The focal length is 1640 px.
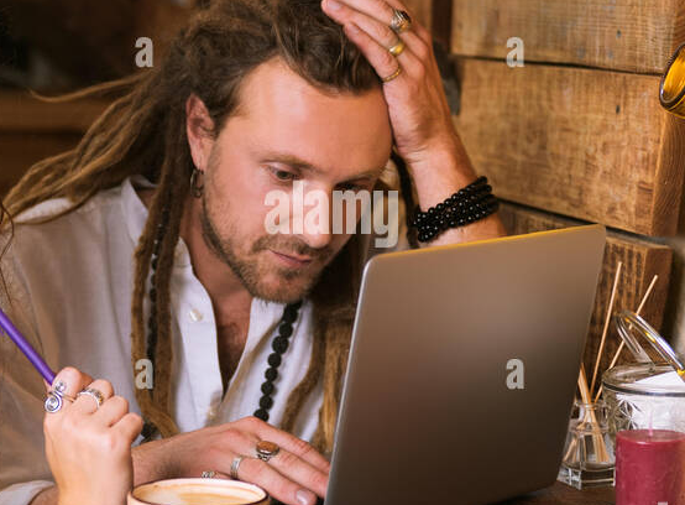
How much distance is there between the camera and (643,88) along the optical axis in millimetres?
1900

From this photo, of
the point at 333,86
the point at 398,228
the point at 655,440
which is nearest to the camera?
the point at 655,440

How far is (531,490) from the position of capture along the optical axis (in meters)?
1.71

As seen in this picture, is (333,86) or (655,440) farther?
(333,86)

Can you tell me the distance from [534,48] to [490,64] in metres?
0.16

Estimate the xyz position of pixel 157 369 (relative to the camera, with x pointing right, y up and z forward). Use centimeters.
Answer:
(-23, -15, 205)

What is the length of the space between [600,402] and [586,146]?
1.26 feet

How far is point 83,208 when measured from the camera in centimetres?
212

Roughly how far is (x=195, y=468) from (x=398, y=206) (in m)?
0.67

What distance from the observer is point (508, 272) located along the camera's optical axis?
5.05 ft

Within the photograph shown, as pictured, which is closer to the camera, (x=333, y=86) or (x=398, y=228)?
(x=333, y=86)

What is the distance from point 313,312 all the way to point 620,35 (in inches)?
20.8

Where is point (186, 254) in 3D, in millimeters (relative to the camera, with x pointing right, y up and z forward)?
(-202, -2, 2110)

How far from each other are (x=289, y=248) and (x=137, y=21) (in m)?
2.72

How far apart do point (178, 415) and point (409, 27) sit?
1.85 ft

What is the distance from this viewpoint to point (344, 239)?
78.7 inches

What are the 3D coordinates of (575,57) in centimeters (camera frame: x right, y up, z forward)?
(30, 25, 208)

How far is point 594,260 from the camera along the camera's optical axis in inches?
64.9

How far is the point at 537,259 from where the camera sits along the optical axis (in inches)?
61.8

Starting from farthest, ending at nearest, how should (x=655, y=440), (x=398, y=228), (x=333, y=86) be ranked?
(x=398, y=228)
(x=333, y=86)
(x=655, y=440)

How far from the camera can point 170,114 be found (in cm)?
216

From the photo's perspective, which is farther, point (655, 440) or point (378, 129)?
point (378, 129)

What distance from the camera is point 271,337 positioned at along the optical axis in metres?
2.10
